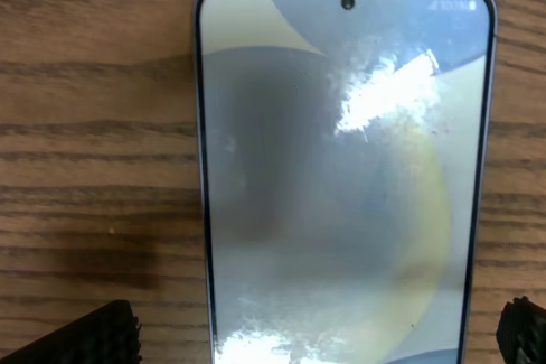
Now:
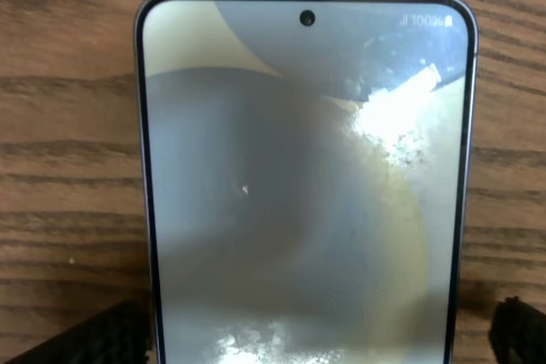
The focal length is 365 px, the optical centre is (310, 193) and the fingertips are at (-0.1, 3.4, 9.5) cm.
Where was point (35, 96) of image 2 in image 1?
[76, 80]
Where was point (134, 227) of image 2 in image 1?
[168, 199]
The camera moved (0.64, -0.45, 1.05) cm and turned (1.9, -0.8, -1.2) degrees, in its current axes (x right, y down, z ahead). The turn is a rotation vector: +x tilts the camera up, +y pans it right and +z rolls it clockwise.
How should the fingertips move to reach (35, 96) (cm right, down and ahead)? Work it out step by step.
Match in image 1: (76, 80)
Lens distortion: small
Corrected for the turn = (76, 80) rotated by (-1.9, 0.8, 1.2) degrees = (88, 89)
Disparity in x = 88 - 35 = 53 px
Pixels from centre = 88 - 310 = -222 px
Depth = (focal length * move right - pixels from centre * move ahead) / disparity = (365 * 0.64 - (-222) * 1.05) / 53 = (233.6 - (-233.1)) / 53 = 466.7 / 53 = 8.8 cm
Right of the camera = (x - centre x) * depth / focal length = (35 - 310) * 8.8 / 365 = -6.6 cm
Down from the camera = (y - centre y) * depth / focal length = (96 - 193) * 8.8 / 365 = -2.3 cm
From the fingertips = (right, down, depth) - fingertips = (-6.6, -2.3, 8.8) - (-0.1, 3.4, 9.5) = (-6.5, -5.7, -0.7) cm
Is that point where the fingertips would close? no
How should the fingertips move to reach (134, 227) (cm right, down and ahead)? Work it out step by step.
Match in image 1: (168, 199)
Lens distortion: small
Corrected for the turn = (168, 199) rotated by (-1.9, 0.8, 1.2) degrees = (173, 208)
Disparity in x = 173 - 134 = 39 px
Pixels from centre = 173 - 310 = -137 px
Depth = (focal length * move right - pixels from centre * move ahead) / disparity = (365 * 0.64 - (-137) * 1.05) / 39 = (233.6 - (-143.85)) / 39 = 377.45 / 39 = 9.7 cm
Right of the camera = (x - centre x) * depth / focal length = (134 - 310) * 9.7 / 365 = -4.7 cm
Down from the camera = (y - centre y) * depth / focal length = (227 - 193) * 9.7 / 365 = 0.9 cm
From the fingertips = (right, down, depth) - fingertips = (-4.7, 0.9, 9.7) - (-0.1, 3.4, 9.5) = (-4.6, -2.5, 0.2) cm
Is that point where the fingertips would close? no
